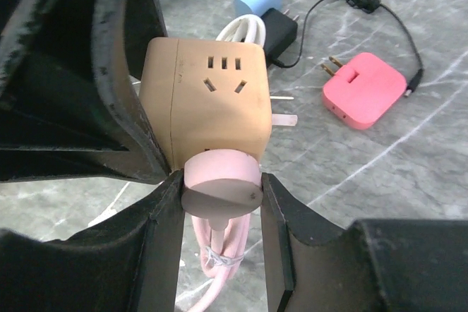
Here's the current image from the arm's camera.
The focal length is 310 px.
Operator: If the black adapter @ (281, 25) were moved slightly rightward in the frame, would it get farther from the pink adapter @ (366, 86) in the image?
Robot: No
Operator: If sunlight bounced off a mirror at the black adapter @ (281, 25) and landed on the pink adapter @ (366, 86), which way in the frame would the reflected light travel, right or left?
Robot: Right
